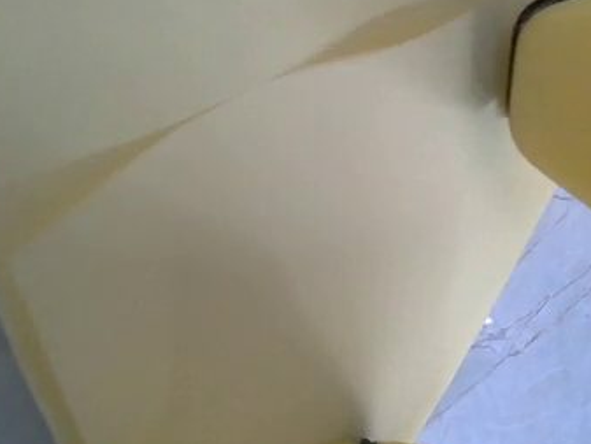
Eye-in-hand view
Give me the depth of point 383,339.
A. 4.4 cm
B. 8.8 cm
B. 8.8 cm

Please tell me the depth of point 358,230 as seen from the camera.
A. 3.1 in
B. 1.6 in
A. 3.1 in

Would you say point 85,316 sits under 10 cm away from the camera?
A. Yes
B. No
A. Yes

